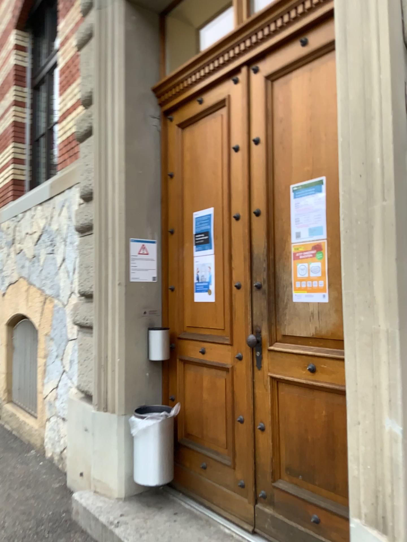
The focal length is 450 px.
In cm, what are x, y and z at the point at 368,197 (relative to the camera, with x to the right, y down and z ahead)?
(56, -23, 150)

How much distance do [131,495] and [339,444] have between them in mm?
1586

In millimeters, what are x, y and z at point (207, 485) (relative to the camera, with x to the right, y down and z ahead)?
(31, 1352, 2752)

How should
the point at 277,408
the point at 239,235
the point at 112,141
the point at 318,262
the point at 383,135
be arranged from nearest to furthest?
the point at 383,135
the point at 318,262
the point at 277,408
the point at 239,235
the point at 112,141

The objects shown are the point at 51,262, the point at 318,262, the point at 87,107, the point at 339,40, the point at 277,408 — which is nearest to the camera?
the point at 339,40

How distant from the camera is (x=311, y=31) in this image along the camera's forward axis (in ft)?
7.27

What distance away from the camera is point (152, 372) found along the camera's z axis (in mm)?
3090

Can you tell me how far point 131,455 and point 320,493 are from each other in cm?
123

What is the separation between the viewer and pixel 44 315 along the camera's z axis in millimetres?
4359

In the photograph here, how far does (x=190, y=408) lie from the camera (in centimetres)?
293

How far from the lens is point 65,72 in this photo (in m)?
4.63

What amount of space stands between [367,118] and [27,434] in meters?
4.57

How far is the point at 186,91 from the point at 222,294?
1387mm

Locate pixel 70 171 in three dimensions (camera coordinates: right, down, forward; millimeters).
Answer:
(-1213, -857, 4094)

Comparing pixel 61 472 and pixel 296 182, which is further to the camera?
pixel 61 472

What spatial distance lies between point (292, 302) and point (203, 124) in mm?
1357

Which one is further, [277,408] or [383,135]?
[277,408]

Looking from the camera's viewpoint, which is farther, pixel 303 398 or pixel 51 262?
pixel 51 262

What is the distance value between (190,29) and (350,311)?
2709mm

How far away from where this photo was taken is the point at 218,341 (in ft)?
8.95

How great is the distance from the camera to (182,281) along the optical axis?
3.04 meters

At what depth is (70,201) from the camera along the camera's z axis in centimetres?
436

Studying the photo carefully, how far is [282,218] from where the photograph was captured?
2.38 meters
